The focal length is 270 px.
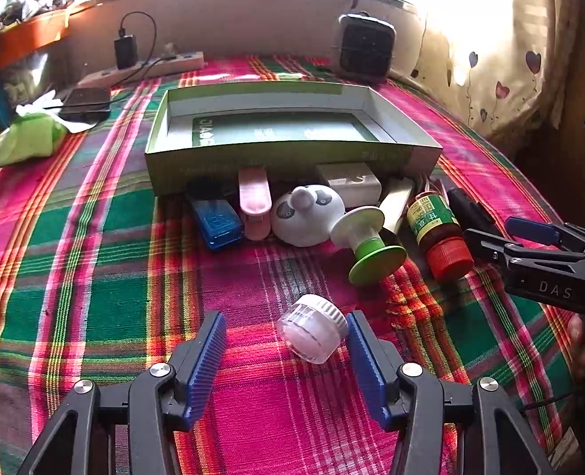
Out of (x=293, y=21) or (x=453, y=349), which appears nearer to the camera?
(x=453, y=349)

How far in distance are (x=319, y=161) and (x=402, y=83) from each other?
501mm

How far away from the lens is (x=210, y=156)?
161mm

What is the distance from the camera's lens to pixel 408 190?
19.8 centimetres

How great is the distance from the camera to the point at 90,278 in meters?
0.125

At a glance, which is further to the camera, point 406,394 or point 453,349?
point 453,349

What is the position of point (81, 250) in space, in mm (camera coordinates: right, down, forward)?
(-135, 7, 137)

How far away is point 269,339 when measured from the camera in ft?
0.395

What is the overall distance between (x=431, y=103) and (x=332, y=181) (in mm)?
431

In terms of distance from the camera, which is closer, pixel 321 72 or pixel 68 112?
pixel 68 112

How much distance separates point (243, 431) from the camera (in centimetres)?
9.0

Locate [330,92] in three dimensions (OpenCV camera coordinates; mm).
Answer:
(46, -172, 290)

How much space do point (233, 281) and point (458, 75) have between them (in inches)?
27.99

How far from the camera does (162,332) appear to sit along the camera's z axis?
4.48 inches

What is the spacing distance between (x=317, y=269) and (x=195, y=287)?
66mm

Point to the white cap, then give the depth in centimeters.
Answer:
(324, 307), 10.6 centimeters

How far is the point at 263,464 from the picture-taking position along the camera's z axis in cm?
8.1

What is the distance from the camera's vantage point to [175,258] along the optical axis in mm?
143
